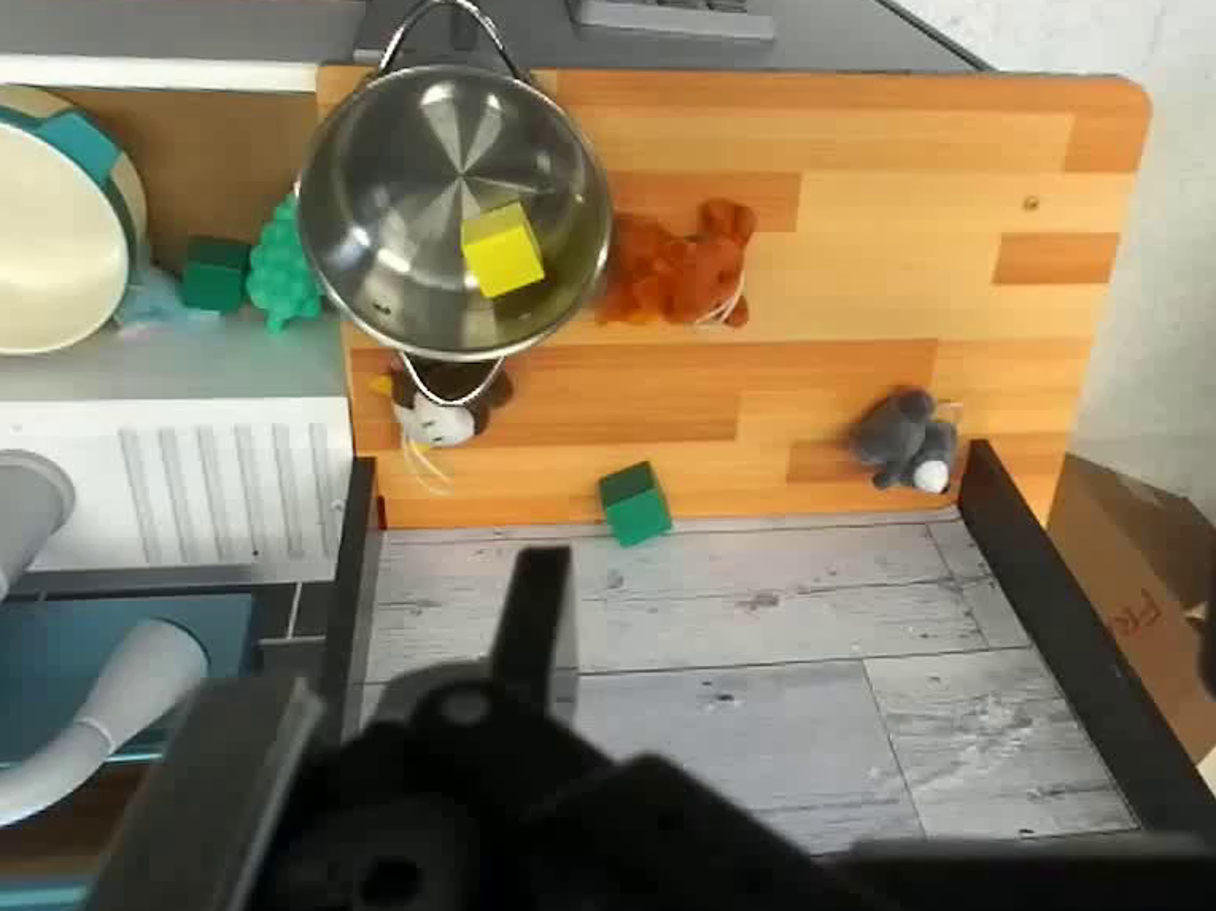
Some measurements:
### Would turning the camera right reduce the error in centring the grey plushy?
yes

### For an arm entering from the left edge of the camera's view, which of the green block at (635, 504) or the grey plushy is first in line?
the green block

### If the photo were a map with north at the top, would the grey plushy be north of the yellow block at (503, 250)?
no

